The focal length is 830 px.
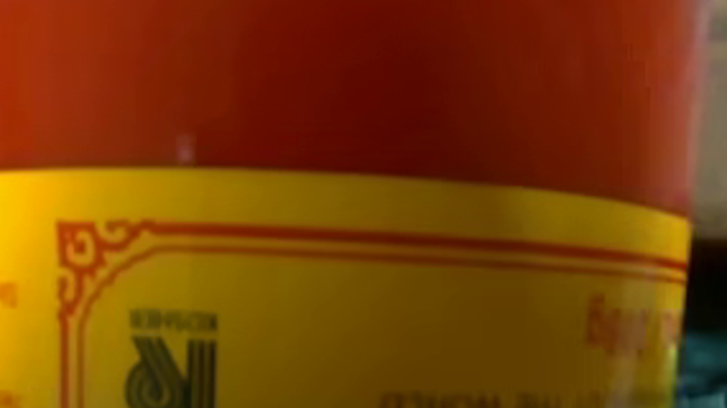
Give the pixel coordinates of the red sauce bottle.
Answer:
(292,238)

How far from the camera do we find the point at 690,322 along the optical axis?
0.731 ft

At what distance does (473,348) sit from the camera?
0.164ft

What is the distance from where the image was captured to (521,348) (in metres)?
0.051

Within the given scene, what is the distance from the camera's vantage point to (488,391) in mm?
50
